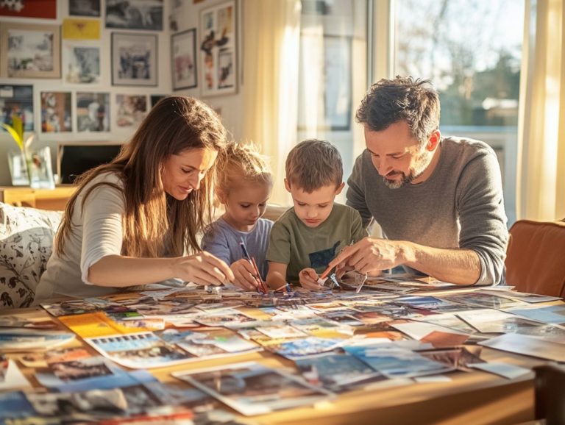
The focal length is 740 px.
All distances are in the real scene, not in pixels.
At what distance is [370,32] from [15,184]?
7.82ft

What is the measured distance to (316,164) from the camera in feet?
6.12

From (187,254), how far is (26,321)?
0.70 meters

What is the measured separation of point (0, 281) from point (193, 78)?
3.00 m

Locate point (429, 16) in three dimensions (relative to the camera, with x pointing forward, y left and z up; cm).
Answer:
(351, -70, 93)

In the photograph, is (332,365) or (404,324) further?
(404,324)

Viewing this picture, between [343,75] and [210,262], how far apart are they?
2427 mm

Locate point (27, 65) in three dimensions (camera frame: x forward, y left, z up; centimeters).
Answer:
(473, 164, 95)

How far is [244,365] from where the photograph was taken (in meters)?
1.07

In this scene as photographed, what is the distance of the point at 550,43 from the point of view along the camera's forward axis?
256 cm

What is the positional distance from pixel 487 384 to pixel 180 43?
4.24m

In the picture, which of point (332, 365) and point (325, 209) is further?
point (325, 209)

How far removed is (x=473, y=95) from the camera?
10.9 ft

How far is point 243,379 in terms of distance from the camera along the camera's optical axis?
1004mm

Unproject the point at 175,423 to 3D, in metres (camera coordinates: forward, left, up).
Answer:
(0.84, 0.12, -0.24)

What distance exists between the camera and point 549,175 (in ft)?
8.45

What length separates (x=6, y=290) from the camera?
2.02m

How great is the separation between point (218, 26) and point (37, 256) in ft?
8.87

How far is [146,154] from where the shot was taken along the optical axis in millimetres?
1855

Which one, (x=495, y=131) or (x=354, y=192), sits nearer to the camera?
(x=354, y=192)

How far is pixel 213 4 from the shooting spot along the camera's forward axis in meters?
4.53

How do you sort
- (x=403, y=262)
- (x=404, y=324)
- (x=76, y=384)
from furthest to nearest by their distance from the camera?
(x=403, y=262)
(x=404, y=324)
(x=76, y=384)

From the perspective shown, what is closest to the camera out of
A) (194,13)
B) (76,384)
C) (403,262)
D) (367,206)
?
(76,384)
